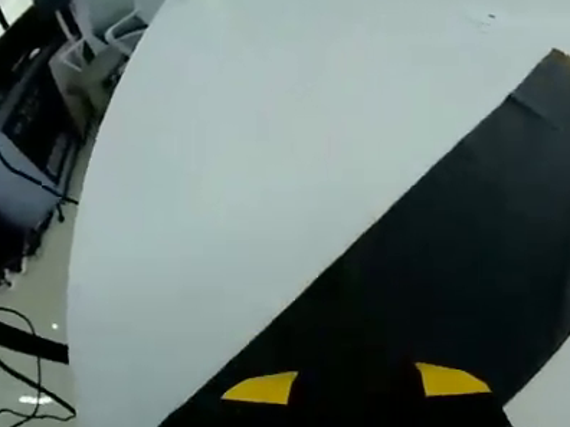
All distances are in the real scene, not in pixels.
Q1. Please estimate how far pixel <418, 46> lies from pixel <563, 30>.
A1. about 28.3cm

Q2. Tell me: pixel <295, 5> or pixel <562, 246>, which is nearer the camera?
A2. pixel <562, 246>

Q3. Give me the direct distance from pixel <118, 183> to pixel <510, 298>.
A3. about 28.7cm

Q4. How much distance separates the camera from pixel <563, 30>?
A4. about 23.9cm

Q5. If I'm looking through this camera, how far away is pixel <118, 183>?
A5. about 23.4cm

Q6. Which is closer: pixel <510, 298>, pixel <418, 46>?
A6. pixel <510, 298>

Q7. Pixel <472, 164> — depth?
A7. about 15.9cm

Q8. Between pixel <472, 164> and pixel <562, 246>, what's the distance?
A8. about 7.5cm

